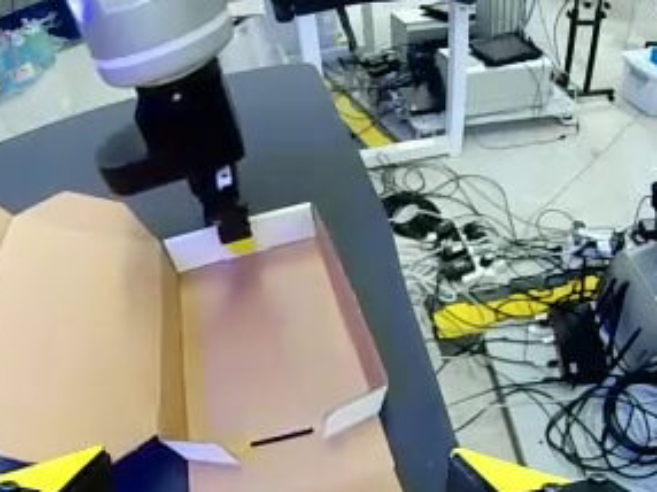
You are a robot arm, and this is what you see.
1. What is the true 3D distance from the point at column 292, row 435 to the point at column 246, row 421 in cm? No need to be exact. Spell it out.
Four centimetres.
2. Which is farther out, the point at column 292, row 435 or the point at column 460, row 364?
The point at column 460, row 364.
3. Depth estimate for the point at column 444, row 86, please. Answer in cm. No need to be exact. Spell it out.
One hundred eighty-four centimetres.
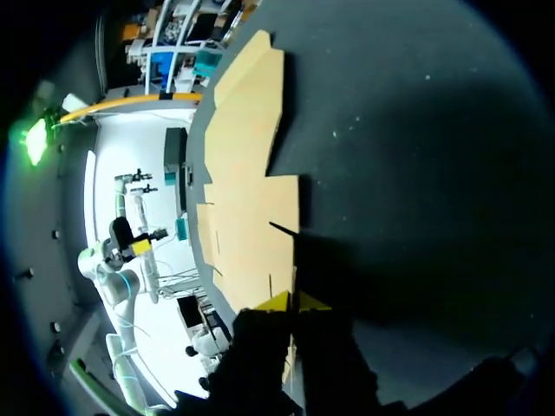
4. What is the true 3D distance from the point at column 189, row 113 to the point at column 263, row 214 in cm? No need to be exact. Spell it out.
Three hundred seventy-nine centimetres.
5. Which is farther out, the point at column 158, row 235 or the point at column 189, row 113?
The point at column 189, row 113.
6. Depth estimate for the point at column 175, row 332, please. Answer in cm. No need to be exact. Spell it out.
Two hundred thirty-eight centimetres.
